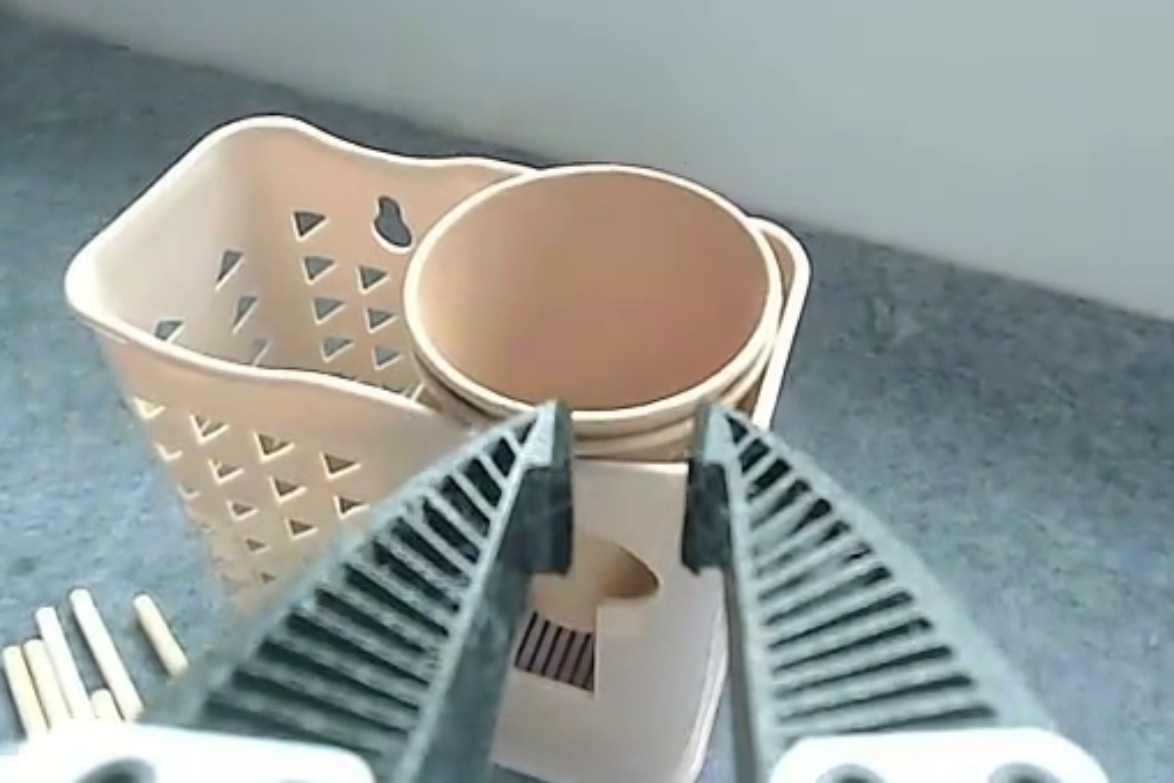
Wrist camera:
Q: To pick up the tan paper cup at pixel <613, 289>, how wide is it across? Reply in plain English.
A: The true width of the tan paper cup at pixel <613, 289> is 7.4 centimetres.
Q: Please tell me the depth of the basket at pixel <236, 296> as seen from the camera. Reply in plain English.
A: The basket at pixel <236, 296> is at a depth of 27.4 centimetres.
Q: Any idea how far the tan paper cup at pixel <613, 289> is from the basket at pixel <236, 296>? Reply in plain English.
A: distance from the tan paper cup at pixel <613, 289> to the basket at pixel <236, 296> is roughly 10.2 centimetres
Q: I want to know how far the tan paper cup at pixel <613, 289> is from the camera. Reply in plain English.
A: The tan paper cup at pixel <613, 289> has a depth from the camera of 24.9 centimetres.
